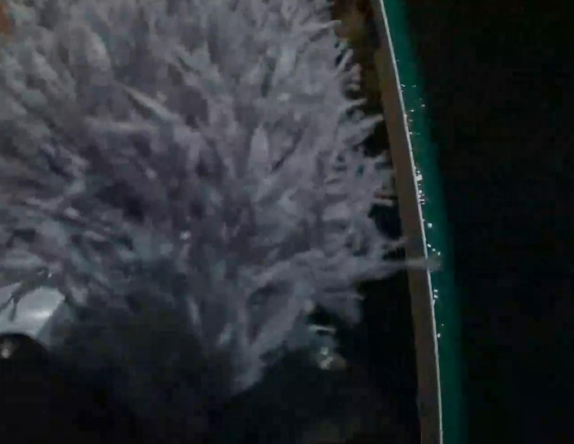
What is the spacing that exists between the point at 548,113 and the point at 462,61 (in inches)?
3.57

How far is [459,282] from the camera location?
37.5cm

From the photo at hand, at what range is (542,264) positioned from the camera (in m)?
0.38

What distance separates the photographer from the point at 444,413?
0.35 metres

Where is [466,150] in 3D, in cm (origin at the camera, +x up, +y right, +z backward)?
(5.9, 15.5, -40.2)

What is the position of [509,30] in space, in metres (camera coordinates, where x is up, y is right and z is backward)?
(0.182, 0.227, -0.440)

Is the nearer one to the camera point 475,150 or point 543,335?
point 543,335

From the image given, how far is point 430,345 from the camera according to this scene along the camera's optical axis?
36.4 cm

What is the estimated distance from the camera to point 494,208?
0.39 m

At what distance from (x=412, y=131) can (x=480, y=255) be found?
0.11 m

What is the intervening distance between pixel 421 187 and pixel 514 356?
149 mm

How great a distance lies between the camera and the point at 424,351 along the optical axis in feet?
1.21

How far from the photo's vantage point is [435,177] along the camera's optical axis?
0.39 m

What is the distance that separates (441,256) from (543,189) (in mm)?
113

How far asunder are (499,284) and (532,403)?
0.315 feet

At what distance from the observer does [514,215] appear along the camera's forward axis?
15.44 inches

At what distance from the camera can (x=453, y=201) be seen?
1.277 feet

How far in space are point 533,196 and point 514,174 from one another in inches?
0.92

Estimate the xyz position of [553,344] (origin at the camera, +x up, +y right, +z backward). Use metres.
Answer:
(-0.098, 0.210, -0.369)
